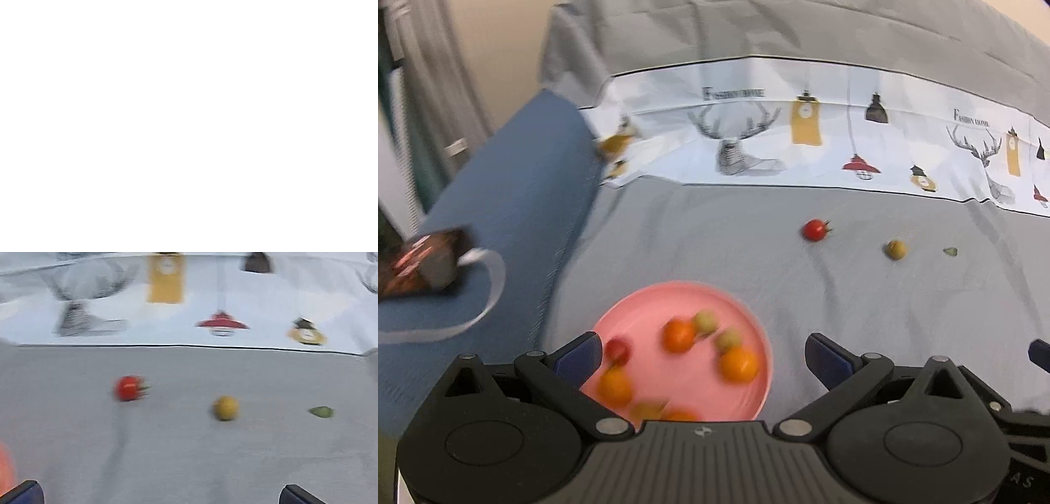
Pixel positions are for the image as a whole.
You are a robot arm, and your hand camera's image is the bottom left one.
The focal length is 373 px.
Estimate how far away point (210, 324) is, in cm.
59.2
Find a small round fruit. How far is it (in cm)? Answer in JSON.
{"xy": [225, 408], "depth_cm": 41.9}
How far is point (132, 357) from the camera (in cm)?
53.5
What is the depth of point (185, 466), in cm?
37.5
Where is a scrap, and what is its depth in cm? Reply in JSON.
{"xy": [321, 411], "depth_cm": 42.6}
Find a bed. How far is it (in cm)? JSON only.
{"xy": [165, 463], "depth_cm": 37.8}
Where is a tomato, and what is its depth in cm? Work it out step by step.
Position in the image: (128, 388)
Edges: (113, 388), (146, 388)
Span in pixels = 146 − 113 = 33 px
Actual span ≈ 4.1 cm
Distance from the camera = focal length × actual span / span in pixels = 373 × 4.1 / 33 = 46.3 cm
